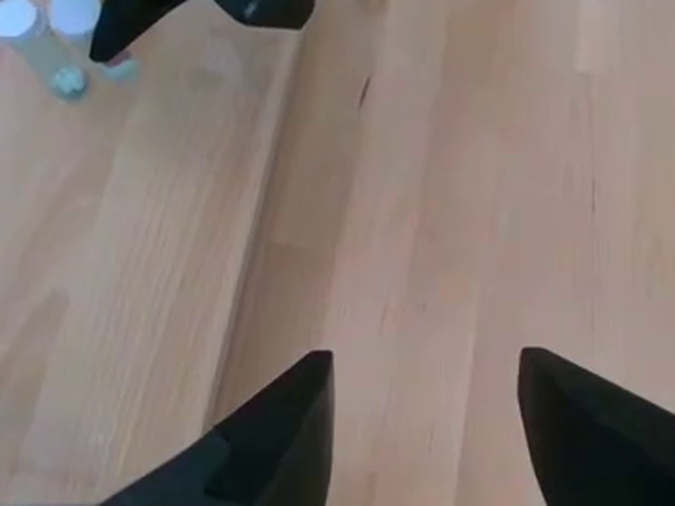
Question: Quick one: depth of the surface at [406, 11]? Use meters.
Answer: 0.451 metres

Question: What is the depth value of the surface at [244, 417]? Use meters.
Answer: 0.077 metres

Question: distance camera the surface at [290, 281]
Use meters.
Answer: 0.386 metres

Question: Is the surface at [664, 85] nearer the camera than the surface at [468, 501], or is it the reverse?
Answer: the surface at [468, 501]

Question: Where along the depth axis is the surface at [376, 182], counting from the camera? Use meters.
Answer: 0.405 metres

